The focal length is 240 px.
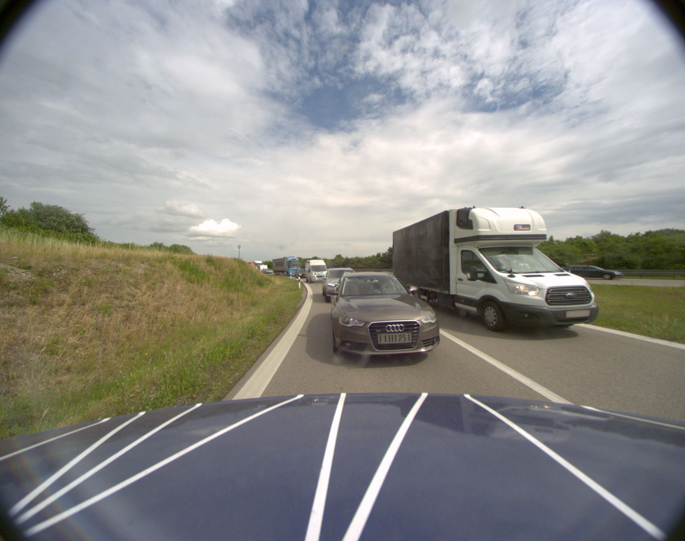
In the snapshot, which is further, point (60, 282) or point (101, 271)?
point (101, 271)

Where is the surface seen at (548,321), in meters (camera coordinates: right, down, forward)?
(4.36, 1.02, 5.11)

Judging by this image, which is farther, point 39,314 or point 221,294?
point 221,294

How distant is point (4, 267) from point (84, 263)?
79.2 inches

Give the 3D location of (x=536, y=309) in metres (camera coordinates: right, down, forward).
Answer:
(4.15, 0.78, 5.19)

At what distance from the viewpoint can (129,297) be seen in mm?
7772

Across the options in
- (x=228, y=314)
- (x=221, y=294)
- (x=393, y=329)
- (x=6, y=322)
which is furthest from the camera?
(x=221, y=294)

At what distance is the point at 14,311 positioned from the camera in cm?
500

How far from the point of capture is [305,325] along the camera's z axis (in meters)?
7.38

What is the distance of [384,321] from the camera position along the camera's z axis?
12.6 ft

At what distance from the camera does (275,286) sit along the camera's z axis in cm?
2363

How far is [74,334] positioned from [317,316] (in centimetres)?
601

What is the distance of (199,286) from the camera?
12051 millimetres

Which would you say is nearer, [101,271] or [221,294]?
[101,271]

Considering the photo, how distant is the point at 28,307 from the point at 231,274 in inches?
535

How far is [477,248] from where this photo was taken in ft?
20.6

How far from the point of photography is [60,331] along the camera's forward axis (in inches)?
206

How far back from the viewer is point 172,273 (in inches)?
459

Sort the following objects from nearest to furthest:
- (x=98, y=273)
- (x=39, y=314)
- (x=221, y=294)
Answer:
(x=39, y=314) → (x=98, y=273) → (x=221, y=294)

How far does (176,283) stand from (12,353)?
6.91 metres

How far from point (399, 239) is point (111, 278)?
1062 centimetres

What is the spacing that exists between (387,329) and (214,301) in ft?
34.0

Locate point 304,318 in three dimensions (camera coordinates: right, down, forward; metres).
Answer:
(-1.38, 1.57, 8.41)
